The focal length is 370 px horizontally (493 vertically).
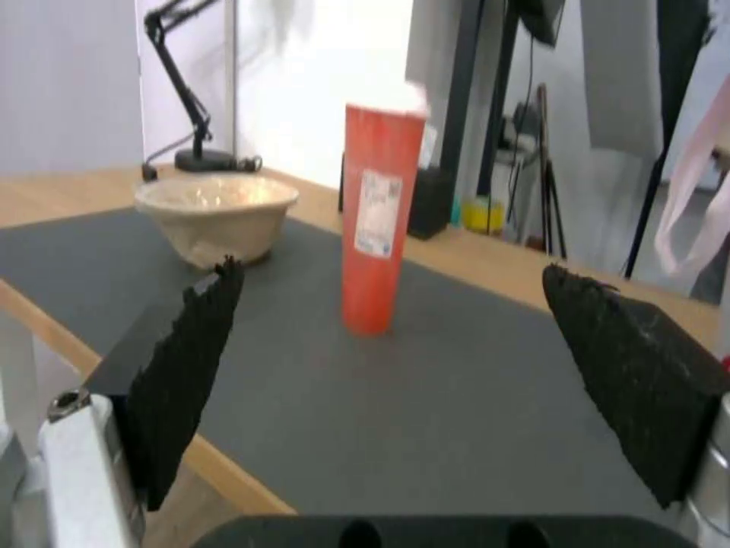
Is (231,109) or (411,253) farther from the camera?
(231,109)

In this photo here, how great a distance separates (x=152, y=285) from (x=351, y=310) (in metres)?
0.22

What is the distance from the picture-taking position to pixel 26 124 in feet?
3.35

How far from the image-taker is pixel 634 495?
267mm

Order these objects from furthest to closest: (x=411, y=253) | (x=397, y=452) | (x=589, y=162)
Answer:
1. (x=589, y=162)
2. (x=411, y=253)
3. (x=397, y=452)

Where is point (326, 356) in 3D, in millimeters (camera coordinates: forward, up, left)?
(342, -58, 36)

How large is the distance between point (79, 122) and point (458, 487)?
1380mm

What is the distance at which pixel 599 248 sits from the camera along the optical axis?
2.37 m

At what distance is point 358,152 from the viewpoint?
0.33 m

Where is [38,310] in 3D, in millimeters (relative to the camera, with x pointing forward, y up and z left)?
(342, -27, 306)

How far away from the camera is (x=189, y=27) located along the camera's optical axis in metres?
1.04

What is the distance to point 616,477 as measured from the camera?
0.909 feet

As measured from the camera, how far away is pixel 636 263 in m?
2.28

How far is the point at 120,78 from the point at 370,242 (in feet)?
4.17

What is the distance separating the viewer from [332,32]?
2.797 ft

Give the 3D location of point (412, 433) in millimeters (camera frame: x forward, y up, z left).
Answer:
(285, -93, -36)

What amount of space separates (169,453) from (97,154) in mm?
1436

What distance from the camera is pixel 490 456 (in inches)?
10.92

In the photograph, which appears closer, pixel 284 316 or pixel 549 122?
pixel 284 316

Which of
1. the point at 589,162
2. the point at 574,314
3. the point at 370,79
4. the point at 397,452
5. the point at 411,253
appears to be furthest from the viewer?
the point at 589,162

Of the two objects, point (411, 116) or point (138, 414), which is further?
point (411, 116)

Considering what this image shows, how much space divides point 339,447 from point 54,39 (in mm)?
1296

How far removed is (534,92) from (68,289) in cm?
262.3
